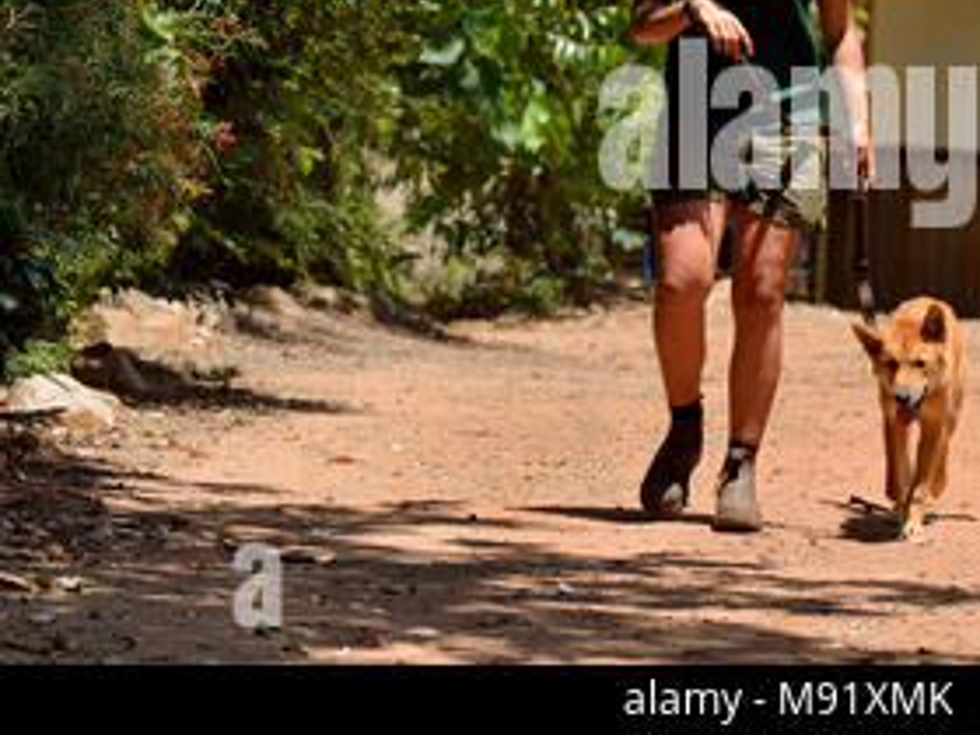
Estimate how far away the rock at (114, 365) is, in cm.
1851.6
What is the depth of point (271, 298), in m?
24.750
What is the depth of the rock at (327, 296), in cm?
2608.6
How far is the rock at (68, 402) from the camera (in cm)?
1612.5
